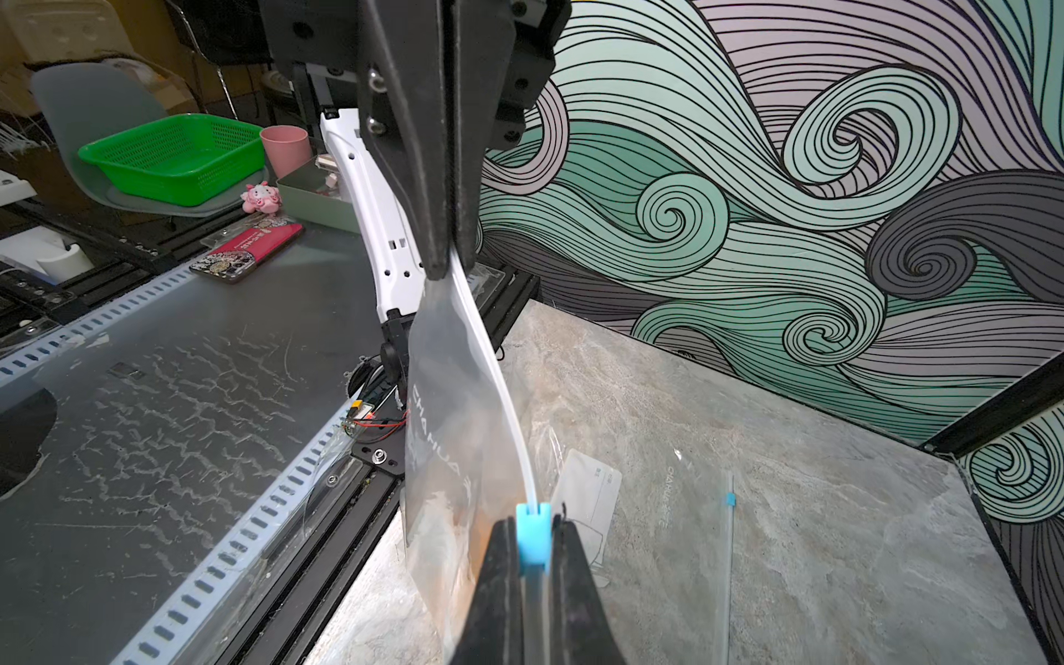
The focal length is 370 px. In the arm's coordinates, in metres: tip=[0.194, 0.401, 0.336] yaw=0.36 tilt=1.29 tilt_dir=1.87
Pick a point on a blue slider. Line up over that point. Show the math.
Blue slider: at (532, 535)
Going straight down, the gripper lands at: (544, 542)
Error right in the picture ≈ -0.004 m
Error up in the picture ≈ 0.000 m
Picture right, in the arm's axes = (cos(yaw), sin(yaw)) = (cos(0.36), sin(0.36)) = (0.936, 0.352)
Picture up, in the arm's axes = (-sin(yaw), cos(yaw)) = (-0.352, 0.936)
Move = error right × picture right + error up × picture up = -0.004 × (0.936, 0.352) + 0.000 × (-0.352, 0.936) = (-0.004, -0.001) m
New position = tip + move = (0.194, 0.401) + (-0.004, -0.001) = (0.190, 0.400) m
Length of the move = √((-0.004)² + (-0.001)²) = 0.004 m
Lined up before the move (within 0.02 m)? 0.004 < 0.02, so yes
